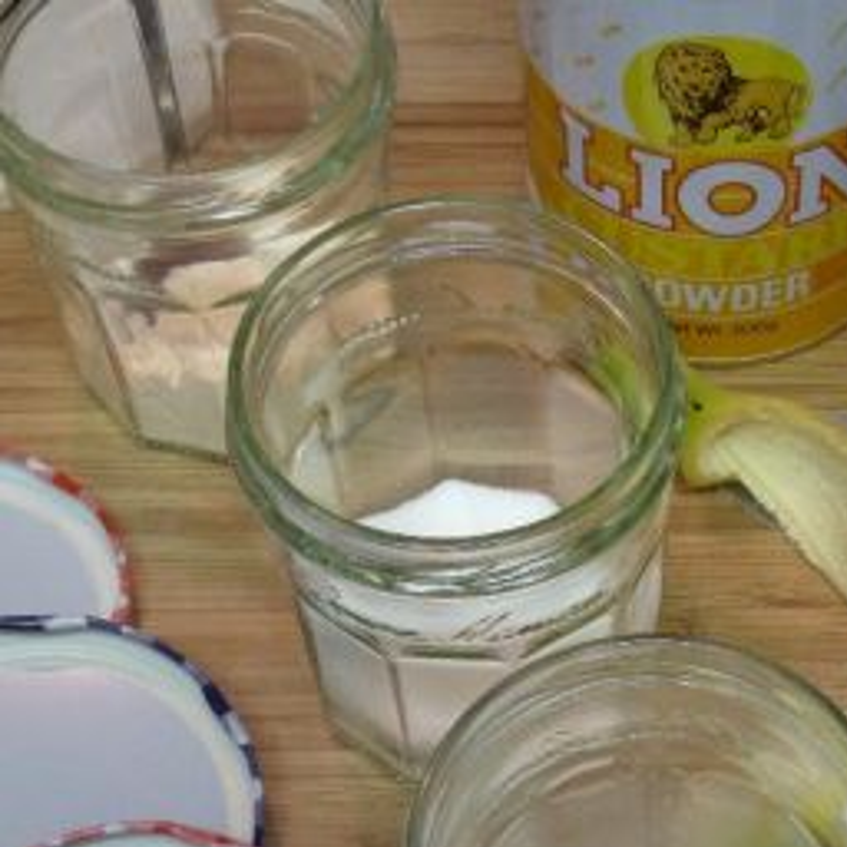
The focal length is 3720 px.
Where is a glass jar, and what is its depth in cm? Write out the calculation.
Position in the image: (461, 451)
Edge pixels: (415, 769), (474, 200)
Span in the image = sqrt((474 - 415)^2 + (769 - 200)^2) = 572 px
True span: about 10.1 cm
Depth = focal length * true span / span in the image = 3720 * 10.1 / 572 = 65.7 cm
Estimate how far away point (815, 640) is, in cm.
69.0
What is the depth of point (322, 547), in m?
0.615
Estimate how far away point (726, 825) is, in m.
0.636
